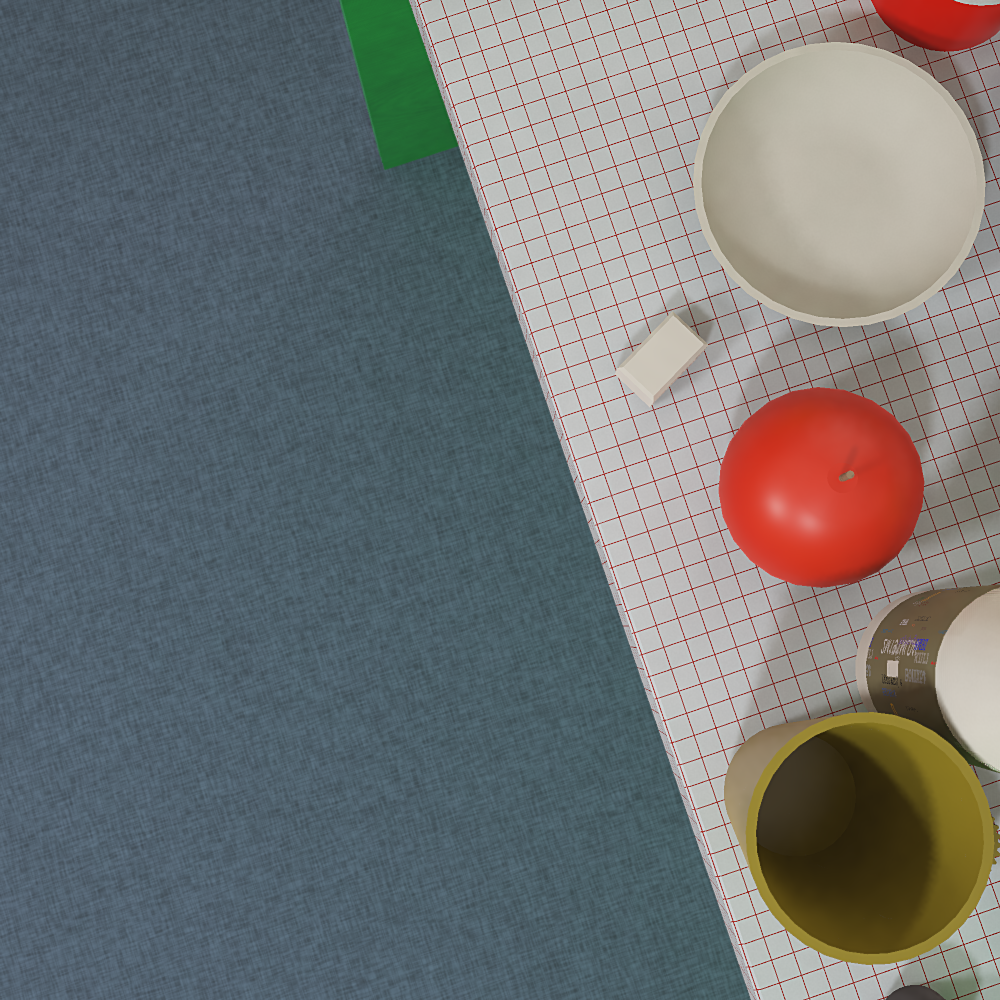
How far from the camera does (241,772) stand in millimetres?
1371

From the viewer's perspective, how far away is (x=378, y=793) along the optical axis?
1.369m

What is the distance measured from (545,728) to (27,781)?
1.696ft

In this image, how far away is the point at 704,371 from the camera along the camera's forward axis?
51.9cm

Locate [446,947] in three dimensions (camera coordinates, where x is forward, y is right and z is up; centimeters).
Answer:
(135.6, -5.3, -43.9)

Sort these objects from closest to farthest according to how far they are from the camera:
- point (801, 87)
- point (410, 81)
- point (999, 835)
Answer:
point (999, 835) < point (801, 87) < point (410, 81)

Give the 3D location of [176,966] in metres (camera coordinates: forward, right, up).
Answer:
(1.354, -0.317, -0.457)

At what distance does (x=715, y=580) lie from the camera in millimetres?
512

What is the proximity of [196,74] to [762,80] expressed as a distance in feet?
3.463

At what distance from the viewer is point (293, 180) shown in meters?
1.425

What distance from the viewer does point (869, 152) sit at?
1.713 feet

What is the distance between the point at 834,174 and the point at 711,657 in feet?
0.616

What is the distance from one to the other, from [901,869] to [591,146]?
0.283 m

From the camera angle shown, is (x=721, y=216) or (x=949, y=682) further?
(x=721, y=216)

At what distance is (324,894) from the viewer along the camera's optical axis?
53.56 inches

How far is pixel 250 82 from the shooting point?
1.435 metres

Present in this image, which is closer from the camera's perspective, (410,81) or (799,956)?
(799,956)

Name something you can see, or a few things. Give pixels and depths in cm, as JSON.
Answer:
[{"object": "block", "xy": [661, 359], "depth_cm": 50.3}, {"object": "bowl", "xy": [839, 184], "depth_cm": 52.1}]
